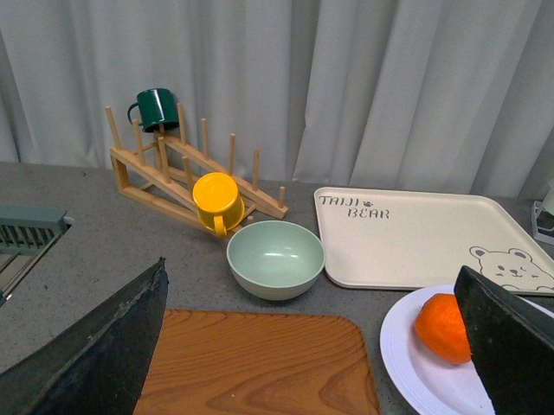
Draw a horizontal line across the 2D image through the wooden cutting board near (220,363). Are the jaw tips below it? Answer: No.
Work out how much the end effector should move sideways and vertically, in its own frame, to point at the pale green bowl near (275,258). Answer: In gripper coordinates, pointing the fingers straight at the pale green bowl near (275,258) calls for a shift of 1.1 centimeters left and 25.9 centimeters down.
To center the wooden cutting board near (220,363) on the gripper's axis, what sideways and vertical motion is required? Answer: The in-plane displacement from the gripper axis to the wooden cutting board near (220,363) amounts to 7.2 centimeters left and 27.0 centimeters down.
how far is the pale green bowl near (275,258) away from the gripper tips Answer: The fingertips are 43.2 centimeters from the pale green bowl near (275,258).
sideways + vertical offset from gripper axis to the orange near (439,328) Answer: The sideways and vertical offset from the gripper's axis to the orange near (439,328) is 17.2 centimeters right and 23.7 centimeters down.
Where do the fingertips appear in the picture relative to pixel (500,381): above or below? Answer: The fingertips appear above pixel (500,381) in the picture.
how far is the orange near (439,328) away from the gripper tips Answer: The fingertips are 34.8 centimeters from the orange near (439,328).
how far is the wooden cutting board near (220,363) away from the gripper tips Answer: The fingertips are 32.6 centimeters from the wooden cutting board near (220,363).
